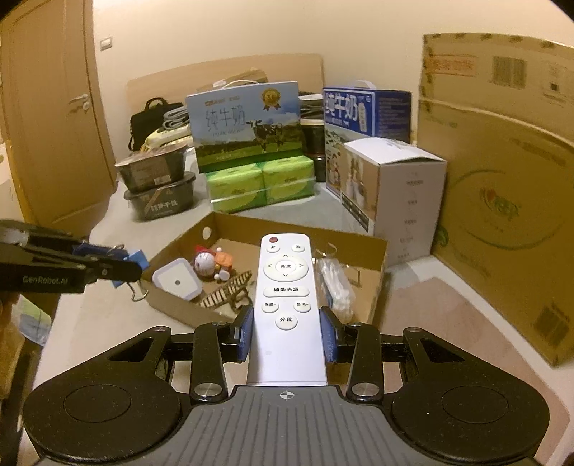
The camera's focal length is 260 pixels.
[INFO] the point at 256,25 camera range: 132 cm
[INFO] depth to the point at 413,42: 85 cm
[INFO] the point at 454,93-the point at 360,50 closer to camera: the point at 454,93
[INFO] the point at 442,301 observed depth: 36 cm
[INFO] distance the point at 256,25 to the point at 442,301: 188 cm
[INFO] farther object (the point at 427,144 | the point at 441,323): the point at 427,144
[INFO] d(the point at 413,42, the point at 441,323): 123 cm
